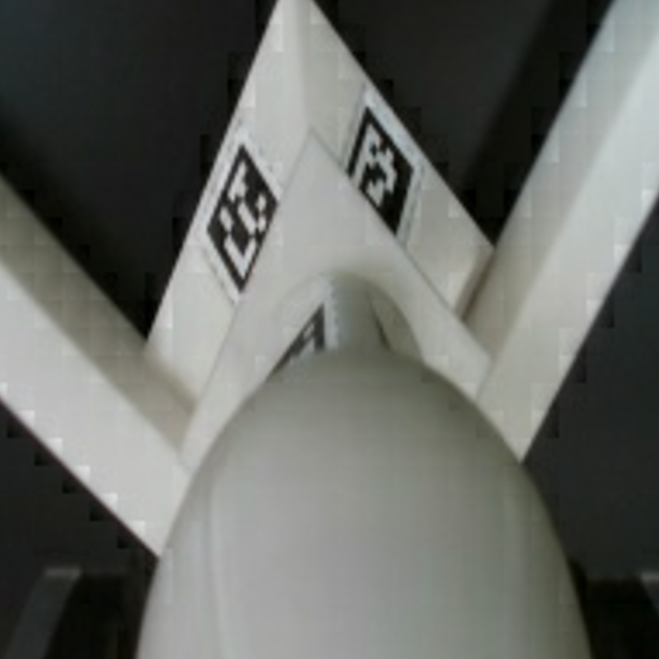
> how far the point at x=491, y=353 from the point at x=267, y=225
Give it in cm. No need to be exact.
7
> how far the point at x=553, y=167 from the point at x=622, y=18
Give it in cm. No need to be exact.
3
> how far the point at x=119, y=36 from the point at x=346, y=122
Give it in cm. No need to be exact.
7
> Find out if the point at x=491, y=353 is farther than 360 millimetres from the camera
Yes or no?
No
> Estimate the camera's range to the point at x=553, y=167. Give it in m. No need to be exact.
0.17
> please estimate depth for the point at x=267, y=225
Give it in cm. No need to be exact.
17
